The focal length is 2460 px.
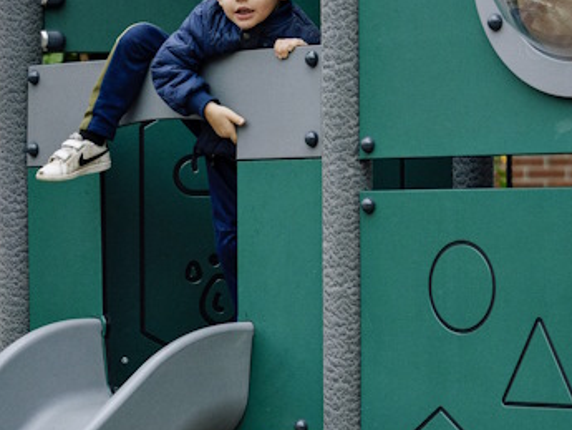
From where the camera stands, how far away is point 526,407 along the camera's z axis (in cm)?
437

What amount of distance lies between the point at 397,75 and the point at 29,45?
1.38 m

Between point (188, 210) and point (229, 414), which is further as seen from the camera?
point (188, 210)

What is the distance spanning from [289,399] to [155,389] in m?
0.39

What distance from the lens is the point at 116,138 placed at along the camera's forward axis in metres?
6.12

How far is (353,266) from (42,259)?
48.6 inches

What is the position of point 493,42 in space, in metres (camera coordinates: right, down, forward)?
(0.37, -0.31, 4.43)

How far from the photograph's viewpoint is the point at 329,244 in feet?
15.2

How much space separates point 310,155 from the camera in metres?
4.82

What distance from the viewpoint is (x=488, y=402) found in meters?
4.43

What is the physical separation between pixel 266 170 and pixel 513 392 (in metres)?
0.80

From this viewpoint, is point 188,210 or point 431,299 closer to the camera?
point 431,299

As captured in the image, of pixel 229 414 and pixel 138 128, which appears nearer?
pixel 229 414

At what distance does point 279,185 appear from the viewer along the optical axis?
192 inches

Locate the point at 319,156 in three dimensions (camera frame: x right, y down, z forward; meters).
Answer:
(0.06, -0.11, 4.81)

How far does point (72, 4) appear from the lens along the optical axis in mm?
5936

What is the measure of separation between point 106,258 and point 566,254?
197cm

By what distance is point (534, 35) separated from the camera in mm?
4380

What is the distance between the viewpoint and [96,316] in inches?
218

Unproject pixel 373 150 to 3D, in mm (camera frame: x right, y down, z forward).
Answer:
(166, -122, 4632)

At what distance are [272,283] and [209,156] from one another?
0.65 metres
